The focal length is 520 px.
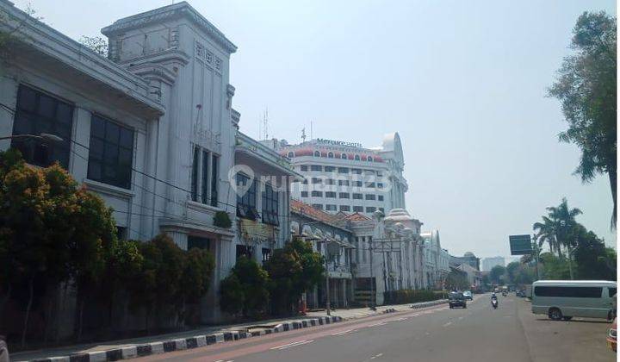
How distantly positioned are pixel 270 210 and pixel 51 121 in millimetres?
18849

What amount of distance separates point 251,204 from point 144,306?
1351 centimetres

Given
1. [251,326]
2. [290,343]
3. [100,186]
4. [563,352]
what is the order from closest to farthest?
[563,352], [290,343], [100,186], [251,326]

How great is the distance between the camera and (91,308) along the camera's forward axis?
70.2ft

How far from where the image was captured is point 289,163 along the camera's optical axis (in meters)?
39.7

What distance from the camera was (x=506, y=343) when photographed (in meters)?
16.7

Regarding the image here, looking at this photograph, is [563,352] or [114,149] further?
[114,149]

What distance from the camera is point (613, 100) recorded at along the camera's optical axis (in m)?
18.5

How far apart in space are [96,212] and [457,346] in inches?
463

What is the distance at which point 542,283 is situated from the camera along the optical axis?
97.0ft

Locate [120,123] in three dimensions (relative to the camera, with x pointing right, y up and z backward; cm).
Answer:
(-852, 257, -2352)

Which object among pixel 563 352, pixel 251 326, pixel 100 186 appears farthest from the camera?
pixel 251 326

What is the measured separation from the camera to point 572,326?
24.2m

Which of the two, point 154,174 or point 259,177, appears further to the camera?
point 259,177

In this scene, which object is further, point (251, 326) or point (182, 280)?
point (251, 326)

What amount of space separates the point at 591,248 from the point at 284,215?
38.7 meters

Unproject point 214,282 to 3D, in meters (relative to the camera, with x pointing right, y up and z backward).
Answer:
(-5.11, -5.44, -28.14)

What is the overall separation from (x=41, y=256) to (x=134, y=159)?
977 centimetres

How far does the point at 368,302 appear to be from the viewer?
56688 millimetres

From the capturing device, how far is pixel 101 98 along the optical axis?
877 inches

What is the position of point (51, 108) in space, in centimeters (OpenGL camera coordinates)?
(-987, 278, -1998)

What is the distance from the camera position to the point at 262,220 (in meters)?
35.2

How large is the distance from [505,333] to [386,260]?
136 ft
